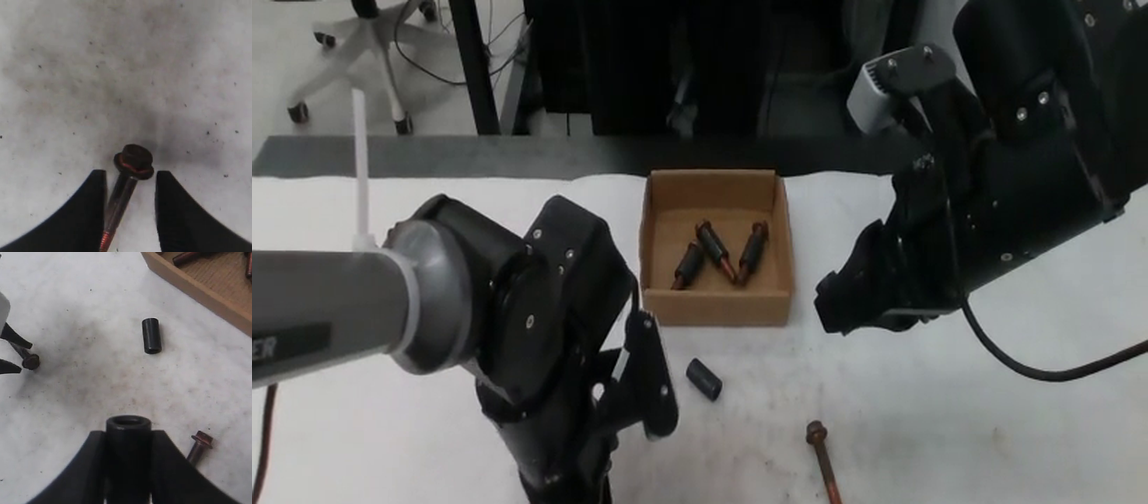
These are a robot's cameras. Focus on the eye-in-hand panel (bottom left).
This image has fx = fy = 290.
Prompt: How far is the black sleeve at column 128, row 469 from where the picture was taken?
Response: 106 mm

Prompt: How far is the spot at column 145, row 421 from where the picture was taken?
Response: 116 mm

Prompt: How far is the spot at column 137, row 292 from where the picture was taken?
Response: 325 mm

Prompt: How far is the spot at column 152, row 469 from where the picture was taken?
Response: 107 mm

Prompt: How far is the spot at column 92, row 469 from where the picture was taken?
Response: 86 mm

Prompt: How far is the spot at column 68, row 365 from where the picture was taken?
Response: 328 mm

